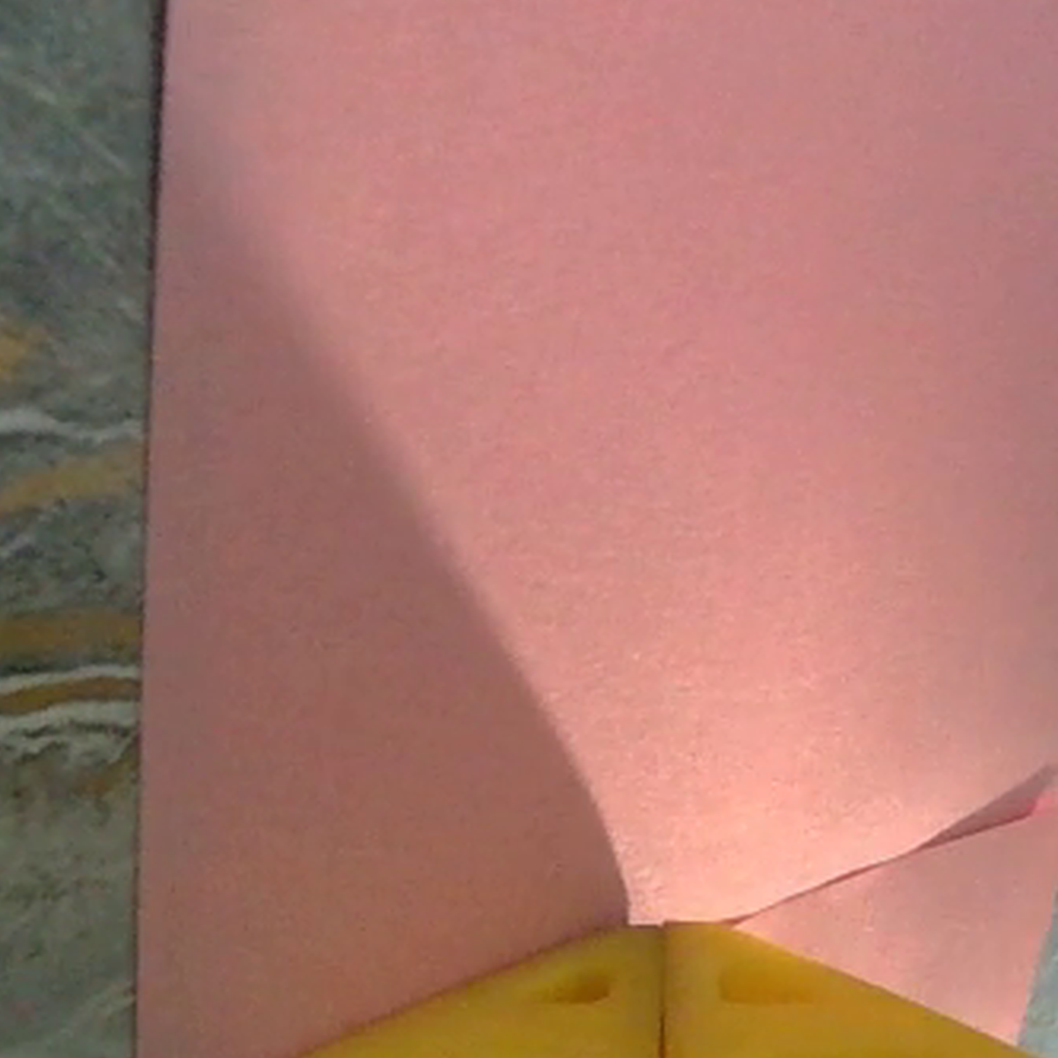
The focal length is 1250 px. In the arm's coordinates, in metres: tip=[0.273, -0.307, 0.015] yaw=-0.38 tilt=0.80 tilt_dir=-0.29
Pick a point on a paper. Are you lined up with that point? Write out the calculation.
Paper: pixel (716, 176)
Going straight down, the gripper lands at: (638, 985)
Gap right in the image ≈ 0.005 m
Gap up in the image ≈ 0.059 m
Image right, in the arm's axes = (cos(yaw), sin(yaw)) = (cos(-0.38), sin(-0.38)) = (0.929, -0.371)
Image up, in the arm's axes = (-sin(yaw), cos(yaw)) = (0.371, 0.929)
Move = gap right × image right + gap up × image up = 0.005 × (0.929, -0.371) + 0.059 × (0.371, 0.929) = (0.027, 0.053) m
Goal = tip + move = (0.273, -0.307) + (0.027, 0.053) = (0.300, -0.254) m
Length of the move = √(0.027² + 0.053²) = 0.059 m
Lined up (within 0.02 m)? 0.059 ≥ 0.02, so no
